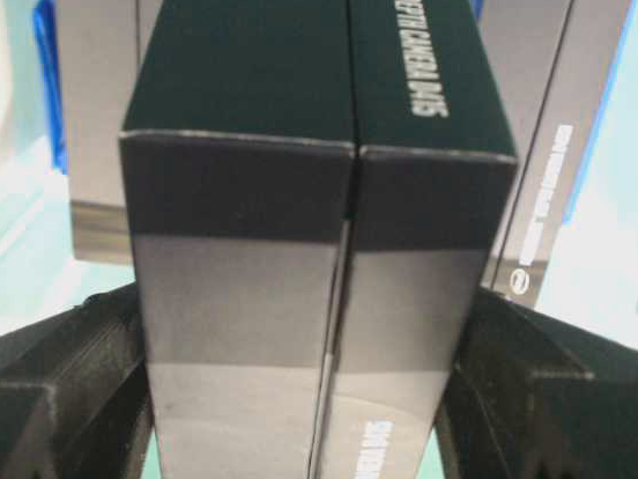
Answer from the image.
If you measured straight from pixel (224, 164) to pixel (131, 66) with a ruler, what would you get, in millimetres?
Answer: Just about 217mm.
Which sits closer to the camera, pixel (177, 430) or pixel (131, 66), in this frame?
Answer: It looks like pixel (177, 430) is nearer.
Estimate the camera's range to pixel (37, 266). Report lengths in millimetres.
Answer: It's 341mm away.
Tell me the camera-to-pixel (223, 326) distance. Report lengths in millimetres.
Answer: The camera is 103mm from pixel (223, 326).
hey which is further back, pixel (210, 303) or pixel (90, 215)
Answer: Probably pixel (90, 215).
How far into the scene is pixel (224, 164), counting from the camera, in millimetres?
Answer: Roughly 82mm from the viewpoint.
